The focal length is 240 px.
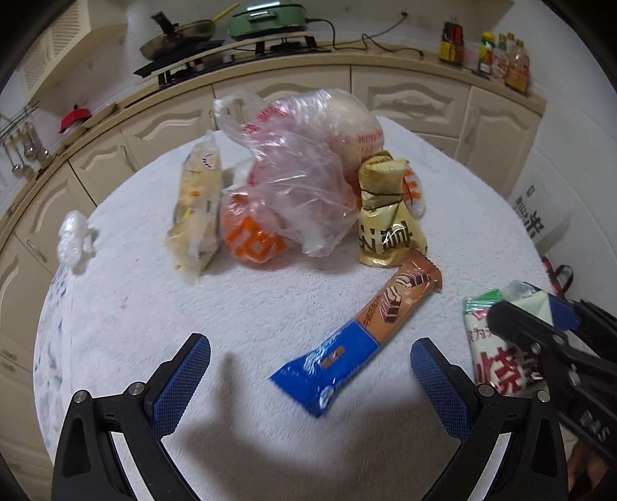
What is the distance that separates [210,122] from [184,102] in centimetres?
12.9

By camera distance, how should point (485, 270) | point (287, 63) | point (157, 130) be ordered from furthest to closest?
point (157, 130), point (287, 63), point (485, 270)

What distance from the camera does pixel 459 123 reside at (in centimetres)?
65.1

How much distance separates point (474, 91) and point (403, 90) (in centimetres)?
26.9

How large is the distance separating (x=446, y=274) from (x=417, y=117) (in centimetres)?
77.1

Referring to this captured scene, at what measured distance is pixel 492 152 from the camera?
71.1 centimetres

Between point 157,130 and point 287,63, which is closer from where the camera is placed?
point 287,63

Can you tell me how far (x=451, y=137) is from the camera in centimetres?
70.7

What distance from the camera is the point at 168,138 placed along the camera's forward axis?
73.0 centimetres

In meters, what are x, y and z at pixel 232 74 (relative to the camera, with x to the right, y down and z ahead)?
(-0.231, -0.585, 0.567)

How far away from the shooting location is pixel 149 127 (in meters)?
0.67

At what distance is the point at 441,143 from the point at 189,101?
0.90 m

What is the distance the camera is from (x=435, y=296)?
14.8cm

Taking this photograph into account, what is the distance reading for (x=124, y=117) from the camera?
608 mm

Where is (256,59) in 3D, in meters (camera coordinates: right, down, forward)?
(-0.162, -0.655, 0.568)

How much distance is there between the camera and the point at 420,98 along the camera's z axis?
23.82 inches
